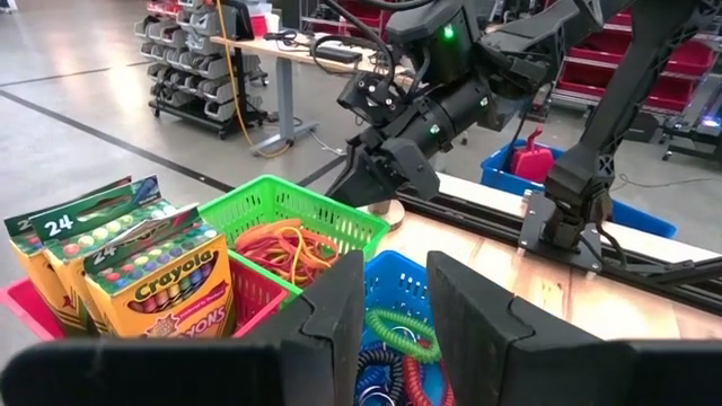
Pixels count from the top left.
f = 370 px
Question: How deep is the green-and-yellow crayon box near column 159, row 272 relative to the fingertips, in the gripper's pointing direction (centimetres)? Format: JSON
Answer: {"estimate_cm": 8.4}

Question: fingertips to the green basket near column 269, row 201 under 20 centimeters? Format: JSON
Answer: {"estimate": false}

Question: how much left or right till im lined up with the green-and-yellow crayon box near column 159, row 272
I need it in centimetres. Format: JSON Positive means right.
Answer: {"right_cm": -12.7}

